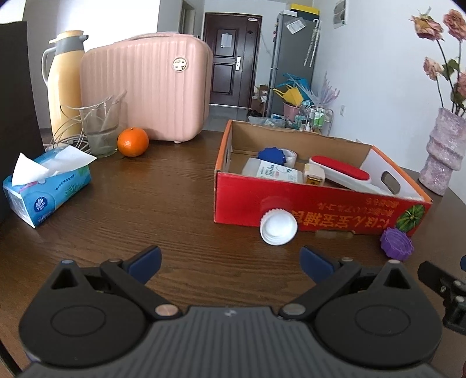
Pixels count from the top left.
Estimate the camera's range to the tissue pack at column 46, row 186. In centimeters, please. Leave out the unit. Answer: 22.1
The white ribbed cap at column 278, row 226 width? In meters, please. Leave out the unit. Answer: 0.044
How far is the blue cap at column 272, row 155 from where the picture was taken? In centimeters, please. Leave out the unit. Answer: 38.1
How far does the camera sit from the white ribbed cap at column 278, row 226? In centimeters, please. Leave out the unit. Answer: 24.1
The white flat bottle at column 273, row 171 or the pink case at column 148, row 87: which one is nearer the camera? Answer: white flat bottle
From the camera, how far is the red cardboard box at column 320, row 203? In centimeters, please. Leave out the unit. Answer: 23.8
